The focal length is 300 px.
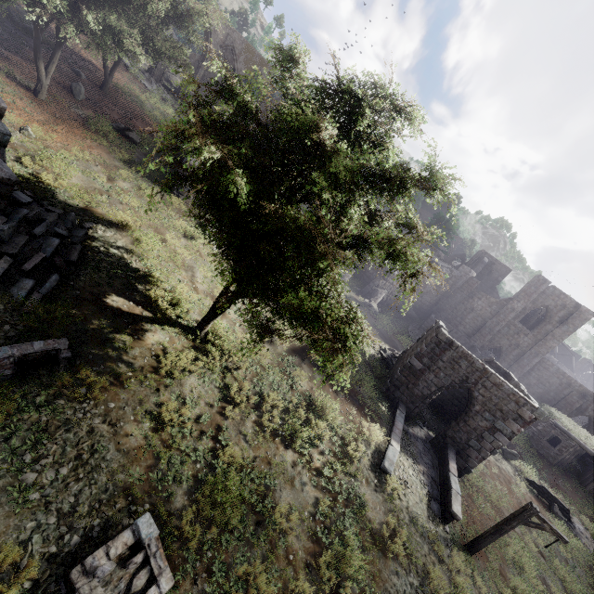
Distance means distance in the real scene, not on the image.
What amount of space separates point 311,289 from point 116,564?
6.28 m

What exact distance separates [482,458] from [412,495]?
6.55 meters

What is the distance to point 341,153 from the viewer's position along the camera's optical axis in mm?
6496

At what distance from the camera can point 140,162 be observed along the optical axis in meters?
18.0

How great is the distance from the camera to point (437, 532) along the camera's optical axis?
443 inches

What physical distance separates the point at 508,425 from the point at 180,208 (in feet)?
70.2

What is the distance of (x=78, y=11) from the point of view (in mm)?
12414

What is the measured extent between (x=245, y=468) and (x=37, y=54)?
2076cm

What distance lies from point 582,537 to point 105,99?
1695 inches

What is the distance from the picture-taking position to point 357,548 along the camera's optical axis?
8984 mm

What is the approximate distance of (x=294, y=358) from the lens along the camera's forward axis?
1417 cm

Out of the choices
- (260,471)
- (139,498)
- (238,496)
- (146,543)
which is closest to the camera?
(146,543)

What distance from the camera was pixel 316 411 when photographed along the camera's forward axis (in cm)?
1222

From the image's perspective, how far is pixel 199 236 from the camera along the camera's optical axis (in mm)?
16766

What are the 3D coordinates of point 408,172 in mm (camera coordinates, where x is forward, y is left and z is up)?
(6871, -2587, 2888)

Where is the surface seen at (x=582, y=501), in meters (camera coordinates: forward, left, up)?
(22.39, -21.52, -15.43)

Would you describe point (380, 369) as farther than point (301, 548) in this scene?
Yes

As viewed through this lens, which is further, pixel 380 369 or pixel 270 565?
pixel 380 369

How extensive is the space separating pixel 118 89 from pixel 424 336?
29.6m

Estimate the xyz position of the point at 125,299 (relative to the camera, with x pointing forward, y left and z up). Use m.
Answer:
(10.20, 5.88, -0.08)

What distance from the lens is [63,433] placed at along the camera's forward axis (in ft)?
21.4

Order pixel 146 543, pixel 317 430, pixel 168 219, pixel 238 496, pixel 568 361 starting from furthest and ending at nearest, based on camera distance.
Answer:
1. pixel 568 361
2. pixel 168 219
3. pixel 317 430
4. pixel 238 496
5. pixel 146 543
